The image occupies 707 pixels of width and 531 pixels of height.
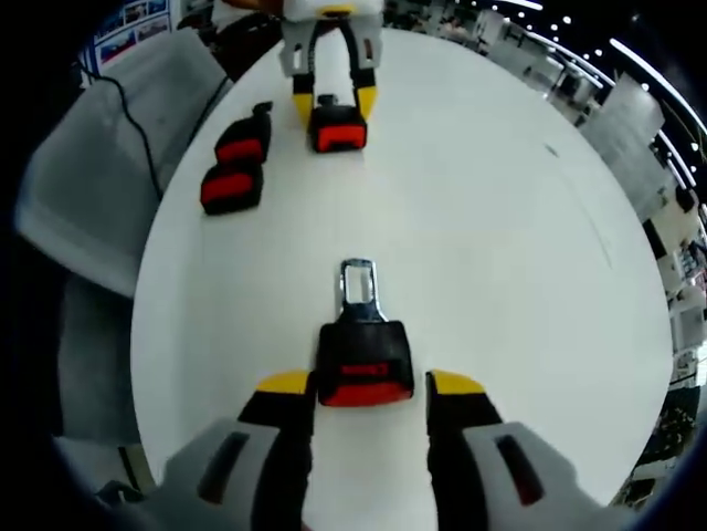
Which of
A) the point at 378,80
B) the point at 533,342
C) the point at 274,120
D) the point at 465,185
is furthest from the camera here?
the point at 378,80

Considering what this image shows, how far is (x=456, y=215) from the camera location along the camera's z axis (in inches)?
7.60

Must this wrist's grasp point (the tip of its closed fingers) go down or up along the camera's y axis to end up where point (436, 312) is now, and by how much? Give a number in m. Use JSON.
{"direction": "up", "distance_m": 0.033}

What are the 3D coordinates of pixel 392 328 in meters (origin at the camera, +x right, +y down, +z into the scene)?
(0.018, 0.032, 0.126)

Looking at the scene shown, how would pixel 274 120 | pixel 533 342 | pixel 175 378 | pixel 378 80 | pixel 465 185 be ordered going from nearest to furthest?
pixel 175 378
pixel 533 342
pixel 465 185
pixel 274 120
pixel 378 80

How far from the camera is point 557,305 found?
167 mm

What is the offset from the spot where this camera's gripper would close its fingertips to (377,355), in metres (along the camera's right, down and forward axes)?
(0.005, -0.018, -0.011)

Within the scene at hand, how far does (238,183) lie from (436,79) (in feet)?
1.630

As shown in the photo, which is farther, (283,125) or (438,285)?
(283,125)

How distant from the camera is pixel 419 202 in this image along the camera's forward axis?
0.193 meters

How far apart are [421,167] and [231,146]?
0.184 m

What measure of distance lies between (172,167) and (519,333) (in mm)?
421

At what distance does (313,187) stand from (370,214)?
0.183ft

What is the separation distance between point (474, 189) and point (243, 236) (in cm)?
22.2

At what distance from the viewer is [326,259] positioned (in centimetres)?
16.3

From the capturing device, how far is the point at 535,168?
260 millimetres

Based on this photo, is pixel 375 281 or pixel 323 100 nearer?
pixel 375 281

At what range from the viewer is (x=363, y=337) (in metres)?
0.121

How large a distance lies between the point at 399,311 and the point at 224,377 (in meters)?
0.126

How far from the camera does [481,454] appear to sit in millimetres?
44

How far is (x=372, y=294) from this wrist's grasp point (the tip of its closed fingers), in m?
0.053

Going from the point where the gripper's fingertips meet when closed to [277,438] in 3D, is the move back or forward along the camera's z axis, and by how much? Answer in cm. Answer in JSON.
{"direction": "back", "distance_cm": 7.0}

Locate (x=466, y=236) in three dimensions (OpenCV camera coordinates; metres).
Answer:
(0.091, -0.030, 0.185)

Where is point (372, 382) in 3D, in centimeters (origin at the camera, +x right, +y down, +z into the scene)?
(0.6, 5.5, 10.7)

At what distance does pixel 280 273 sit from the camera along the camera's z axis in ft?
0.510

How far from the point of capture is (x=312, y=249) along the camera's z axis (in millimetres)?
165

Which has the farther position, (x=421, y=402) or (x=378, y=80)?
(x=378, y=80)
